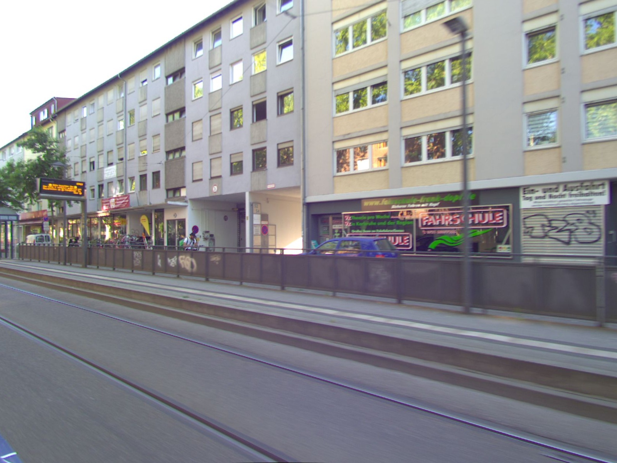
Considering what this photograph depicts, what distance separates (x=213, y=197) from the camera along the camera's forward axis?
2458cm

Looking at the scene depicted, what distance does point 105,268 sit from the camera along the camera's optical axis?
14.3 meters

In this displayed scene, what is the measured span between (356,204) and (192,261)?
30.4 ft

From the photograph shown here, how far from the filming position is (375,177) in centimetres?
1743

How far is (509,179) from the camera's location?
14.1 metres

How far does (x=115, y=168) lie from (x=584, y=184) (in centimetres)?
3305

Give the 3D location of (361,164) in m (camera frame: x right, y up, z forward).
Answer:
(3.22, 4.02, 24.08)

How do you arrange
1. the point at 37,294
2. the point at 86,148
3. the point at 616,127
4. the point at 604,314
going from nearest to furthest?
the point at 604,314
the point at 37,294
the point at 616,127
the point at 86,148

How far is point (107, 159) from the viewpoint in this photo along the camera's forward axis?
113 ft

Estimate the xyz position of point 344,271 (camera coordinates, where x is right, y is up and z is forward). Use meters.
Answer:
(0.70, -0.78, 7.82)

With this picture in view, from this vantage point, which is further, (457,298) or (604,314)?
(457,298)

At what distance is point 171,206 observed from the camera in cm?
2568

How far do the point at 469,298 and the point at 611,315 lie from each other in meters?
1.71

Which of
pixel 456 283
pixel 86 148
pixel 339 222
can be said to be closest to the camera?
pixel 456 283

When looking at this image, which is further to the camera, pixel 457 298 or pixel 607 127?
pixel 607 127

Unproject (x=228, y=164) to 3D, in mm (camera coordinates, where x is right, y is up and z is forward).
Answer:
(-4996, 4052, 23674)

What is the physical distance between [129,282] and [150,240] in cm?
2053

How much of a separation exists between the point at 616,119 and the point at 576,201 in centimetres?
266

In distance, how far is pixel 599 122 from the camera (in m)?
12.9

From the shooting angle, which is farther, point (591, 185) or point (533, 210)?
point (533, 210)

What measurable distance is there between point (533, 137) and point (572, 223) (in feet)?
10.2

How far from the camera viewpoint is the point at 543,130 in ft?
45.0

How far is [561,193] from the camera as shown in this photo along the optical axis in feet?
44.0
